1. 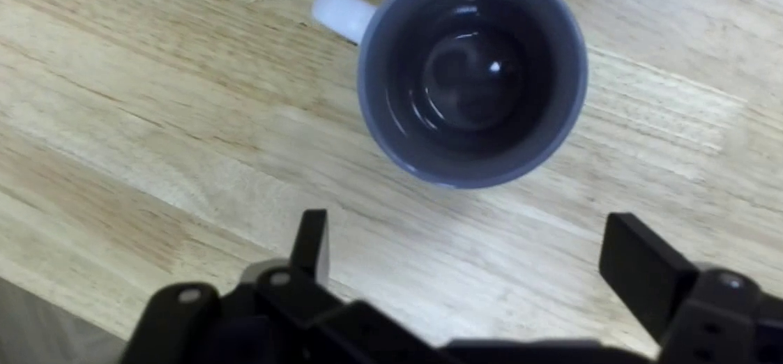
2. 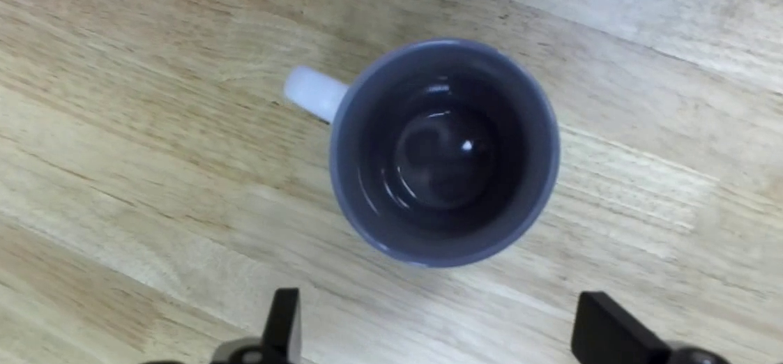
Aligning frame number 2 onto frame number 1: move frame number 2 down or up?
Up

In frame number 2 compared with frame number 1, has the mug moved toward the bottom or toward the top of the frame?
Toward the bottom

